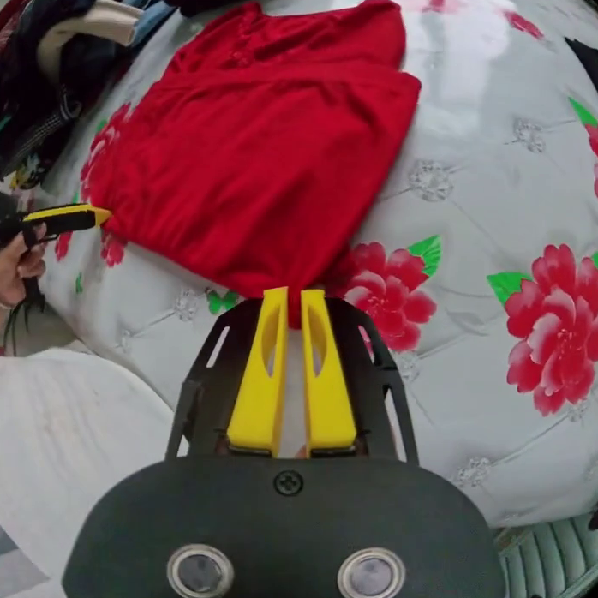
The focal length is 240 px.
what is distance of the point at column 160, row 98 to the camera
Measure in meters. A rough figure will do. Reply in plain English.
Looking through the camera, the point at column 160, row 98 is about 0.22 m away.
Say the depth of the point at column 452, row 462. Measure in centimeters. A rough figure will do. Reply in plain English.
Seen from the camera, the point at column 452, row 462 lies at a depth of 14 cm.
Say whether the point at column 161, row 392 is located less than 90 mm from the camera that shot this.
No.
